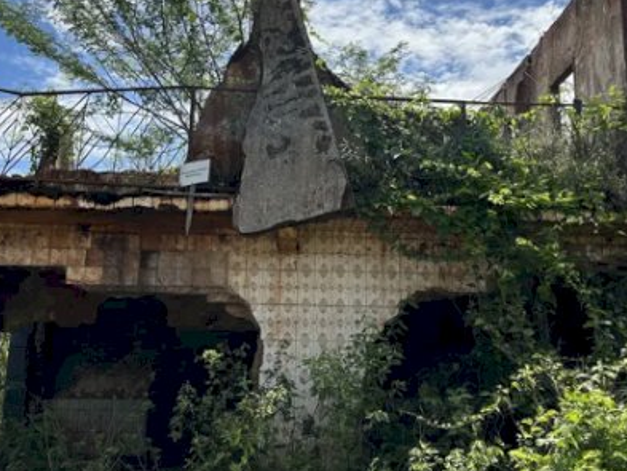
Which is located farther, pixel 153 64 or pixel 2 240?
pixel 153 64

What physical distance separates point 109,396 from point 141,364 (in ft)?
1.70

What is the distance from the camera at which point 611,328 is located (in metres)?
7.28

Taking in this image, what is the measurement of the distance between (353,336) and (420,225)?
1.22 m

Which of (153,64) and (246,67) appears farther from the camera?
(153,64)

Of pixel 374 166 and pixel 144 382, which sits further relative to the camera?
pixel 144 382

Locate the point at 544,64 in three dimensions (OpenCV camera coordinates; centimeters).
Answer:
(330, -243, 1192)

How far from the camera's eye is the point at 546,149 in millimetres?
8093

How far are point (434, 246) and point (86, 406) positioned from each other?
4887 mm

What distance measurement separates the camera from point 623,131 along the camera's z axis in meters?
8.12

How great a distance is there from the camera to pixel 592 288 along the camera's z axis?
7590 millimetres

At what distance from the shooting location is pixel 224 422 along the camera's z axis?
6.97 meters

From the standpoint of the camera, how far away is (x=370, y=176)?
778 cm

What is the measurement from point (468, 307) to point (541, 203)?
1256mm

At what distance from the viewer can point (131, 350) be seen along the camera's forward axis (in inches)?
420

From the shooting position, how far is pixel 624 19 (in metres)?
9.04

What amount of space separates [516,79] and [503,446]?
8240 mm

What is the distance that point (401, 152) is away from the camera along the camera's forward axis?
7.87 meters

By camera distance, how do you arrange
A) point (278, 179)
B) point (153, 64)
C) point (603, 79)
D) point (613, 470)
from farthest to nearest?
point (153, 64), point (603, 79), point (278, 179), point (613, 470)

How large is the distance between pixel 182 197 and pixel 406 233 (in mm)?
2095

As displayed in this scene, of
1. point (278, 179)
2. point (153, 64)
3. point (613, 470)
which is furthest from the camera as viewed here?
point (153, 64)

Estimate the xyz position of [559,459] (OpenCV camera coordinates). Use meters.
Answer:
(1.48, 1.34, 5.10)

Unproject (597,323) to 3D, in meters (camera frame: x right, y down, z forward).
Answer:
(2.41, 0.74, 7.16)
